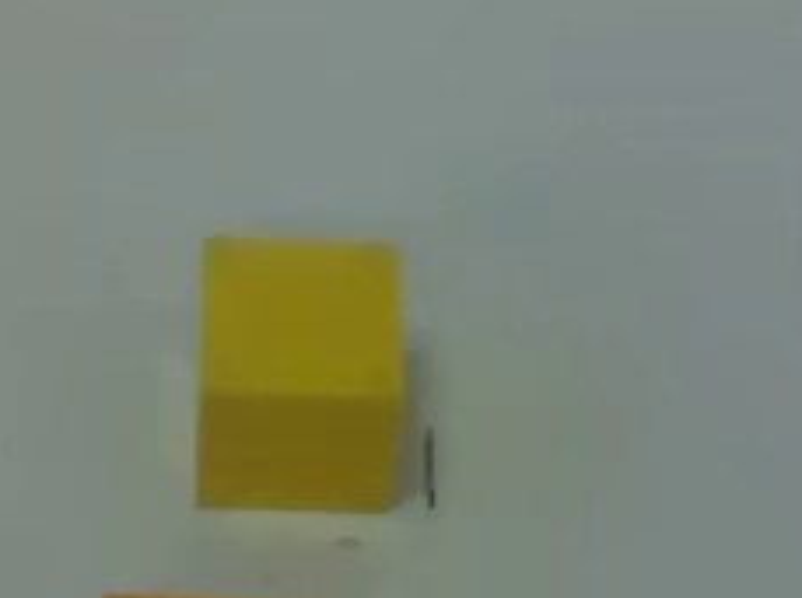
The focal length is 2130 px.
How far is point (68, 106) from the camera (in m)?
0.514
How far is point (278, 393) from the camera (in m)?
0.413
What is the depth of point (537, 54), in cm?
54.3
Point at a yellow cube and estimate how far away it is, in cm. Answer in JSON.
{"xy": [299, 312], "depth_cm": 42.6}
